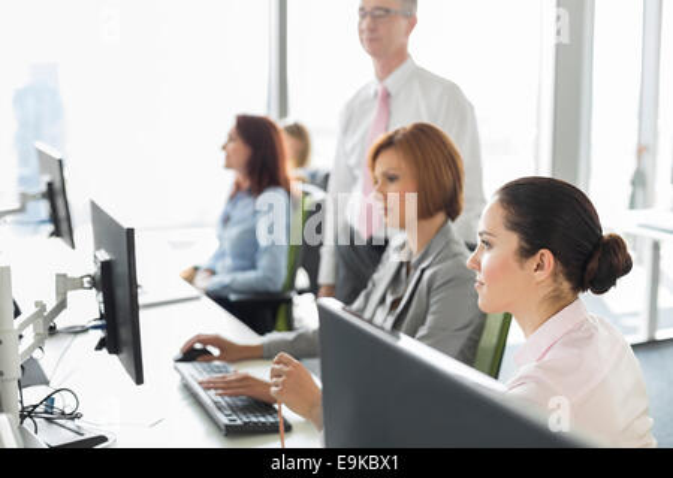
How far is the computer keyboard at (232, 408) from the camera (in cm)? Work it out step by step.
Endpoints: (185, 362), (264, 434)
True size ≈ 21.4 cm
Apparent size = sqrt((264 - 185)^2 + (434 - 362)^2) = 107 px
Focal length ≈ 720 px
Depth = focal length * true size / apparent size = 720 * 21.4 / 107 = 144.0 cm
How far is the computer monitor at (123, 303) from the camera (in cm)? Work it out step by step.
Endpoints: (91, 200), (141, 384)
True size ≈ 36.2 cm
Apparent size = sqrt((141 - 91)^2 + (384 - 200)^2) = 191 px
Depth = focal length * true size / apparent size = 720 * 36.2 / 191 = 136.5 cm
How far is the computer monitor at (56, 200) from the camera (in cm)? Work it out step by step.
Endpoints: (47, 146), (68, 246)
True size ≈ 34.6 cm
Apparent size = sqrt((68 - 47)^2 + (246 - 146)^2) = 102 px
Depth = focal length * true size / apparent size = 720 * 34.6 / 102 = 244.2 cm
